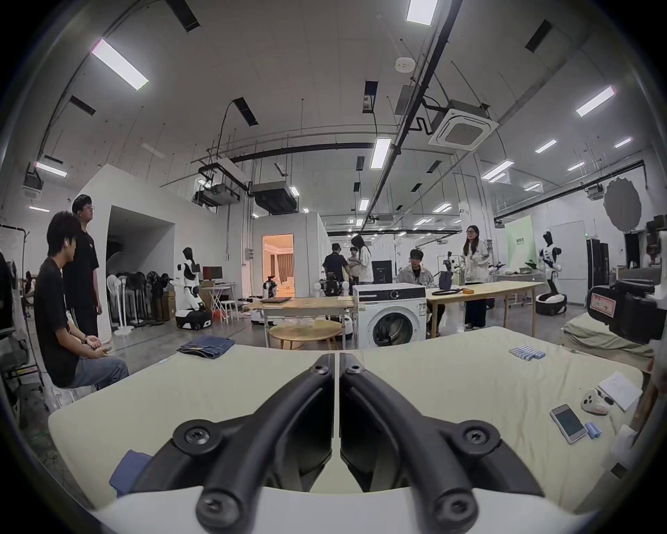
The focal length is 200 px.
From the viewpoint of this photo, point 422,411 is 0.45 m away.
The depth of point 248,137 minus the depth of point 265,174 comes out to -2.47 m.
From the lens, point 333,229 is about 9.66 m away.
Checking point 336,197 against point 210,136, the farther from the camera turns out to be point 336,197.
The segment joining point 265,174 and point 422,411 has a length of 8.81 m.
